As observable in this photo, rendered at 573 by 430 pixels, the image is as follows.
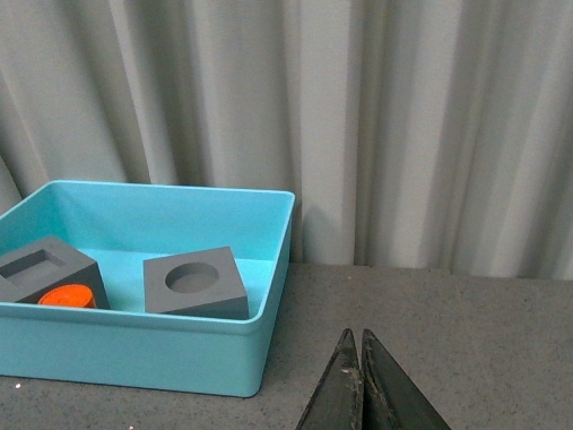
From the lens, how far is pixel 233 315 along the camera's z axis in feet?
1.36

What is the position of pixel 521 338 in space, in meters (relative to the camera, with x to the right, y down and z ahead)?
(0.254, 0.134, 0.466)

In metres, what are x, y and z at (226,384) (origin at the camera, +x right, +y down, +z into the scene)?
(-0.053, 0.151, 0.395)

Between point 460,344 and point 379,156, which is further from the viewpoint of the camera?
point 379,156

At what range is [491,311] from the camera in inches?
19.94

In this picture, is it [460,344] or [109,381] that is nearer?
[109,381]

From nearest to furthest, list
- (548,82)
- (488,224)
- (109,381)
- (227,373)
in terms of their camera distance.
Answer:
(227,373), (109,381), (548,82), (488,224)

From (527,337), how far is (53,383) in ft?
1.59

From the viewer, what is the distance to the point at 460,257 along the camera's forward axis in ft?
2.03

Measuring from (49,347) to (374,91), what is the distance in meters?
0.43

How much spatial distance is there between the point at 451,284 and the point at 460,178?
5.35 inches

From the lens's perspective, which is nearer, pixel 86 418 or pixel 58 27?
pixel 86 418

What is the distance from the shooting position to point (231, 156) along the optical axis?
0.56 m

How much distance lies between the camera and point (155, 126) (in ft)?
1.78

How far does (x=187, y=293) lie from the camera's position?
413 millimetres

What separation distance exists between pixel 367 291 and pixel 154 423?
0.924 ft

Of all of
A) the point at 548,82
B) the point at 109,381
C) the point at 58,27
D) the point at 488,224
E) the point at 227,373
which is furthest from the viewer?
the point at 488,224

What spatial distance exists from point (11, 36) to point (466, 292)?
1.914 feet

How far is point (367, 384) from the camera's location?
0.257 ft

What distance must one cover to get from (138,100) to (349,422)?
0.51 meters

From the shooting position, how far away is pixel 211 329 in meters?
0.36

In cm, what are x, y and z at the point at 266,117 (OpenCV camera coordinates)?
(-2.4, -11.6, 54.6)

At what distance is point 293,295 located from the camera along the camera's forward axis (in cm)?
54.0
